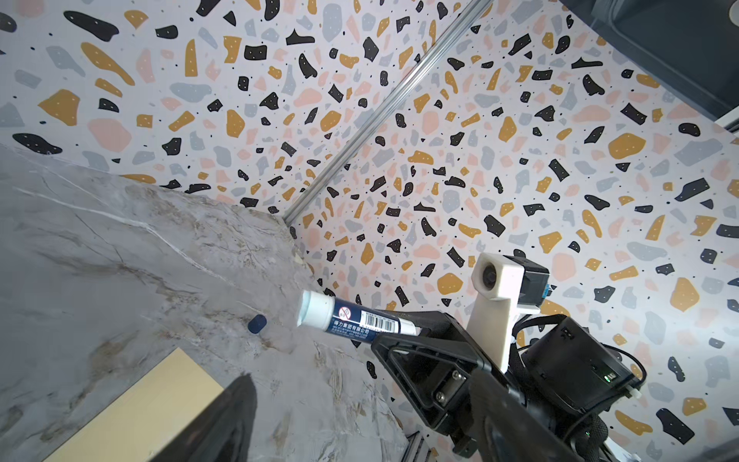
- Guess how far pixel (245, 165) is from the lens. [millimetres] Use a full sentence.
- The estimated depth of pixel (245, 165) from the camera is 667 mm.
- Looking at this photo, what's the depth of pixel (329, 226) (millimetres)? Use a full sentence.
- Pixel (329, 226) lies at roughly 865 mm from the camera.
- Seen from the camera, which is farther off, pixel (107, 316) or pixel (91, 90)? Use a full sentence.
- Comparing pixel (107, 316) with pixel (91, 90), the object at greater depth is pixel (91, 90).
- Which sits in front relative to the camera, pixel (504, 231) or pixel (162, 387)? Use a full sentence.
- Of pixel (504, 231) and pixel (162, 387), the camera is closer to pixel (162, 387).
- Looking at this photo, what's the depth of pixel (641, 96) (millimetres)? Use a full sentence.
- Pixel (641, 96) sits 593 mm from the camera.
- How distant is pixel (162, 387) from pixel (107, 316) (millimetres)? Tell me briefly.
- Straight-line distance, pixel (107, 316) to pixel (162, 387): 113 mm.
